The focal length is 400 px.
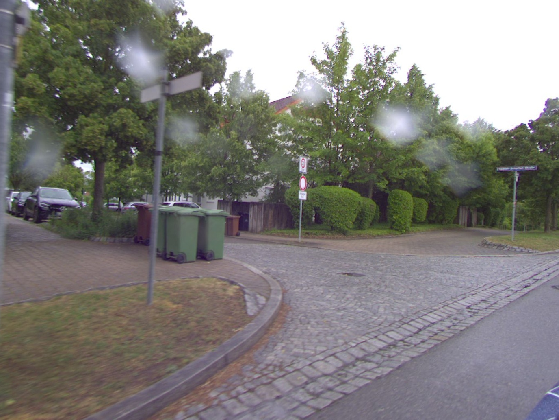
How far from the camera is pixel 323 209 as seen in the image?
19.7 meters

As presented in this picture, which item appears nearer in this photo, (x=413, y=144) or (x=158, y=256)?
(x=158, y=256)

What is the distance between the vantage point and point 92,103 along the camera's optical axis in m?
9.03

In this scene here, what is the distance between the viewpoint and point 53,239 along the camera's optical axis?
33.1ft

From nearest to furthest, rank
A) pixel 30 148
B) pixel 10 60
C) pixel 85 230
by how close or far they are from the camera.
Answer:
pixel 10 60, pixel 30 148, pixel 85 230

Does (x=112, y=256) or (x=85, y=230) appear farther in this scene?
(x=85, y=230)

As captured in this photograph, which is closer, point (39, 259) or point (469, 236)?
point (39, 259)

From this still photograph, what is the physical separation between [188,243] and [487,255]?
9.41 m

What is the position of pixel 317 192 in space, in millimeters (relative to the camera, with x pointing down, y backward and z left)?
(-812, -19810, -1827)

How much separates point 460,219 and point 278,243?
826 inches

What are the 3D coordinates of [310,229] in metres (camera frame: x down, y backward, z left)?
(0.91, -20.14, -1.46)

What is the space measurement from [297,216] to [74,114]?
12.8 metres

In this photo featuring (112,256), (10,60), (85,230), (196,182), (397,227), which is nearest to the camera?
(10,60)

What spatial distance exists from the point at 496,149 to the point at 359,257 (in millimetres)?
19117

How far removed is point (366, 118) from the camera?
2062 centimetres

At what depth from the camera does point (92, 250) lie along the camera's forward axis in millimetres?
8719

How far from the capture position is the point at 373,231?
784 inches

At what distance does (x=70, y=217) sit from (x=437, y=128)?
19709 millimetres

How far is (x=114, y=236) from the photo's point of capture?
10.6 metres

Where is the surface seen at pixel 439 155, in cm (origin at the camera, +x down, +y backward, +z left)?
(-296, -2352, -886)

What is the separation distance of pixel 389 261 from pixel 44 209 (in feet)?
44.6

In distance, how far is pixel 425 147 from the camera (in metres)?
21.9

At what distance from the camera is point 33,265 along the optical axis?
6699mm
